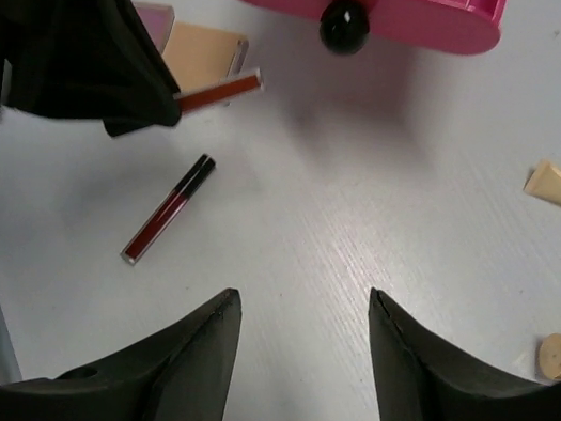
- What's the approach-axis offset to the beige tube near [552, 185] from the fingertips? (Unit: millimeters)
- Looks like 176 millimeters.
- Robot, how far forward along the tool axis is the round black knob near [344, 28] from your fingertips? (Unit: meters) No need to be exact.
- 0.17 meters more.
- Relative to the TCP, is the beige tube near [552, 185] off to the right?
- yes
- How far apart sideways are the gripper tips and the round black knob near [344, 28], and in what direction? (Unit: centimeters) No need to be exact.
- Just about 2 centimeters right.
